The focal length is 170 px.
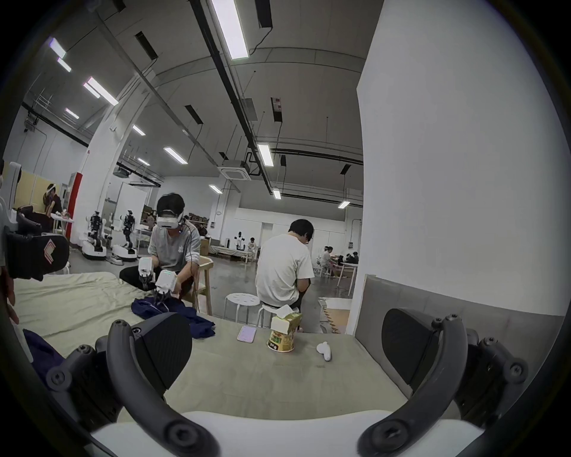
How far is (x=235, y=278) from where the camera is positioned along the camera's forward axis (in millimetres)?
4290

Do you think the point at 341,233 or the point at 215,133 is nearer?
the point at 215,133

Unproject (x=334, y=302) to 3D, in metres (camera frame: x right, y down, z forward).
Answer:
(0.959, 1.433, 3.034)

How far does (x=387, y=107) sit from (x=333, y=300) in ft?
10.72

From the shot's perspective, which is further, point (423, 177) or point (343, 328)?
point (343, 328)

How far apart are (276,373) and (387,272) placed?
2.640 feet

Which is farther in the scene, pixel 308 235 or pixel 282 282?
pixel 308 235

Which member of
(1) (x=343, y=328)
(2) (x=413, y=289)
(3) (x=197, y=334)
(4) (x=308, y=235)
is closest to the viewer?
(2) (x=413, y=289)

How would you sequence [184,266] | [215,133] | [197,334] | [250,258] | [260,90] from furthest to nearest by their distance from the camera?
1. [250,258]
2. [215,133]
3. [260,90]
4. [184,266]
5. [197,334]

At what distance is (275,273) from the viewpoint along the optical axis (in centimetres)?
121.5

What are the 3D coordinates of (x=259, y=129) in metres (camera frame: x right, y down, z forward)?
(-1.034, -3.896, 5.887)

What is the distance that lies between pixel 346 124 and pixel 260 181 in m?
5.61

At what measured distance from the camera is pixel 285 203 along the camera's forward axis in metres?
9.07

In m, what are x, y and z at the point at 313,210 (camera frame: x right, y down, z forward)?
(1.509, -1.016, 9.053)

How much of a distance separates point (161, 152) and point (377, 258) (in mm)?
10625

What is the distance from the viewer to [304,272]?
122.2cm

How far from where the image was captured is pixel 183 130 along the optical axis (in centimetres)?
438.4

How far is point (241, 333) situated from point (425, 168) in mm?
1228

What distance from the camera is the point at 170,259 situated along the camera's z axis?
110.8 cm

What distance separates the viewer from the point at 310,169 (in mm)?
8436

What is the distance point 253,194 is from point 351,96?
682.4 cm

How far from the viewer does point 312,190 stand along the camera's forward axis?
9.65 metres

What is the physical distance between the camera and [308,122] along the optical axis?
5.19m
